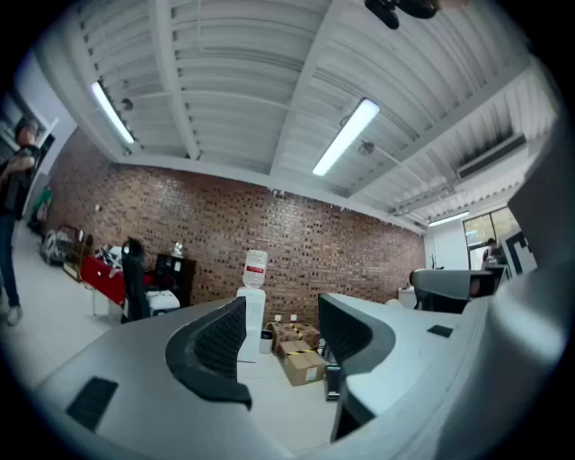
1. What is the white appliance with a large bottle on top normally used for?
It is normally used for dispensing drinking water.
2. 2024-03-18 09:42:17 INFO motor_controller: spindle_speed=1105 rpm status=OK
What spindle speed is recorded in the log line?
1105 rpm
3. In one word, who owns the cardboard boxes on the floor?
Unknown
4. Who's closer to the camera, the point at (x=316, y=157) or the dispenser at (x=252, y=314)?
dispenser at (x=252, y=314)
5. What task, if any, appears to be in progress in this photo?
No specific task is evident, as the photo simply shows a general view of an indoor workspace.
